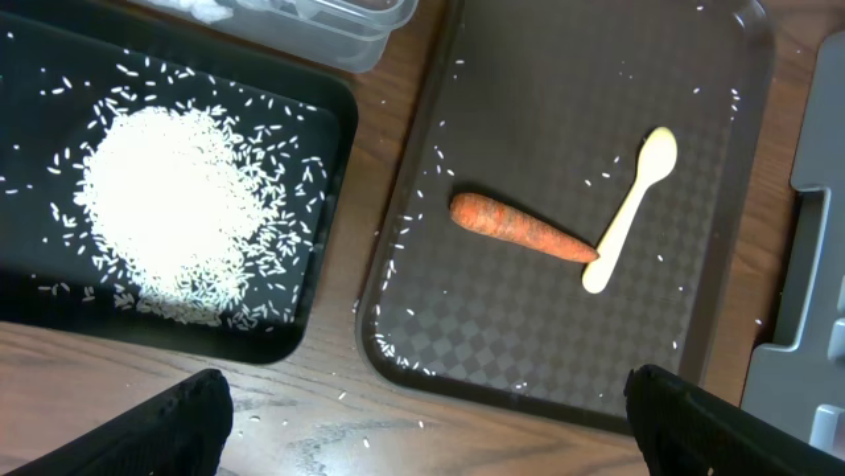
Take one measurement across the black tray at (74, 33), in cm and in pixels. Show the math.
Real size ≈ 20.5 cm
Opposite edges: (130, 341), (185, 28)
Size in the image = √((185 - 130)² + (341 - 28)²) = 318 px
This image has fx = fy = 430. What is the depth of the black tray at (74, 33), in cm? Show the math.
Depth = focal length × real size / size in the image = 430 × 20.5 / 318 = 27.7 cm
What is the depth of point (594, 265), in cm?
35.3
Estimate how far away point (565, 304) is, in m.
0.350
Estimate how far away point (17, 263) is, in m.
0.266
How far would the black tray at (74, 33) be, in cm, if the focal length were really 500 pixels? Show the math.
Depth = focal length × real size / size in the image = 500 × 20.5 / 318 = 32.2 cm
